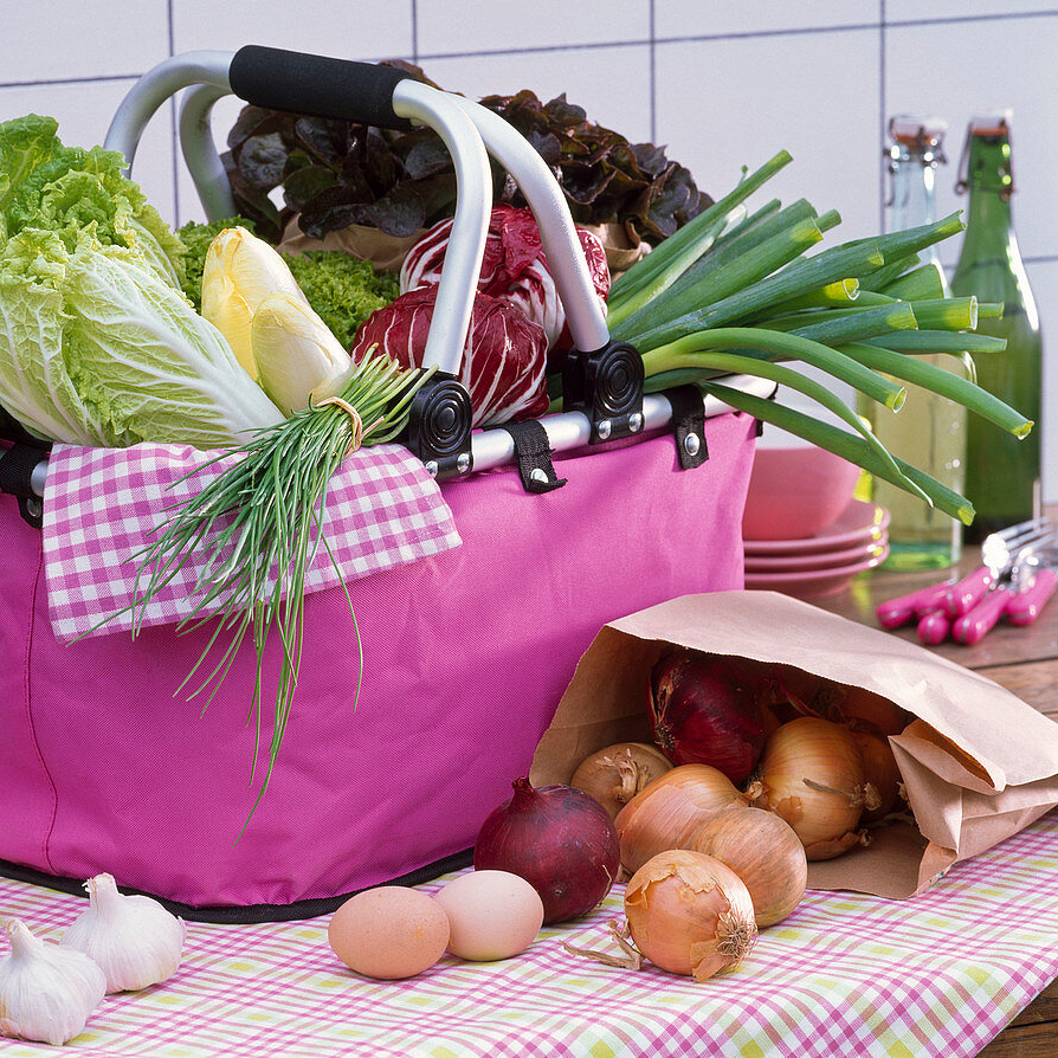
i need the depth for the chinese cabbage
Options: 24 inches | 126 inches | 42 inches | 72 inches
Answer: 42 inches
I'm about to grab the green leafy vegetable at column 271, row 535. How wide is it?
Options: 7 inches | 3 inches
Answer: 3 inches
